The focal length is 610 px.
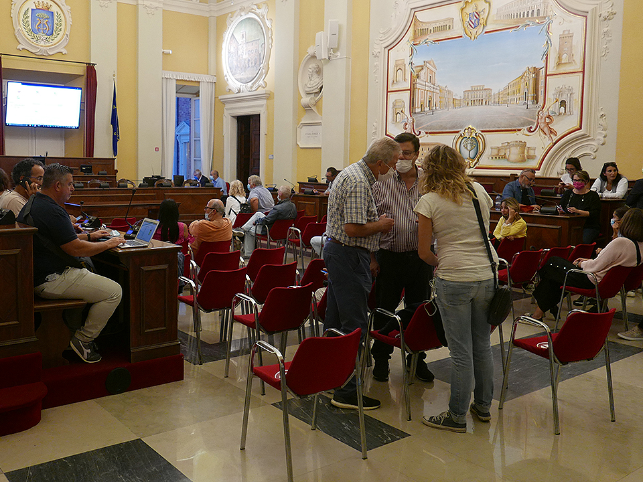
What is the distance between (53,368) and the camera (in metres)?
3.49

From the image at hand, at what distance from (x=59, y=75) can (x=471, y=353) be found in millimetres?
12724

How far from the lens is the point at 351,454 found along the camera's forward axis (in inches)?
116

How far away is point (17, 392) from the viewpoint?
311cm

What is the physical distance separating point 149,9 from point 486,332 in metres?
13.0

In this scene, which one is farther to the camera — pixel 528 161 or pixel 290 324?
pixel 528 161

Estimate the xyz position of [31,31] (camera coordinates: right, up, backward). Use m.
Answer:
(-6.12, 4.41, -12.48)

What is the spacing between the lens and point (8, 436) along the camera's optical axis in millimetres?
2970

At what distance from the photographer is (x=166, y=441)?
119 inches

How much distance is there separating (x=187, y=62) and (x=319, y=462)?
44.5 feet

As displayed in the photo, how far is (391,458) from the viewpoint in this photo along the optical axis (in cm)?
292

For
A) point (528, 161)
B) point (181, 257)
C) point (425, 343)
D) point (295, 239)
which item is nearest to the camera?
point (425, 343)

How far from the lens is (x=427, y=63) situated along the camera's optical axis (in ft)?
35.6

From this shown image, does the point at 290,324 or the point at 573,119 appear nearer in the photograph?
the point at 290,324

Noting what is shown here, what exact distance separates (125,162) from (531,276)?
35.2 ft

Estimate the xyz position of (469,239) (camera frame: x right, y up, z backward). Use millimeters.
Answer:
(733, 5, -3092)

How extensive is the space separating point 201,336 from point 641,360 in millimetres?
3330

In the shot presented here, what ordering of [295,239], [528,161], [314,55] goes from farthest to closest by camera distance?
1. [314,55]
2. [528,161]
3. [295,239]

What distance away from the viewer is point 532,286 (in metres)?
6.89

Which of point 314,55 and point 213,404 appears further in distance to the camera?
point 314,55

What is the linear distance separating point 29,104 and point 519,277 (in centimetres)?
1102

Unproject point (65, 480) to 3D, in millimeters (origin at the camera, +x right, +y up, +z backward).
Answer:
(-1111, -1042, -2586)

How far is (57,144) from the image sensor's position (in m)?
13.5
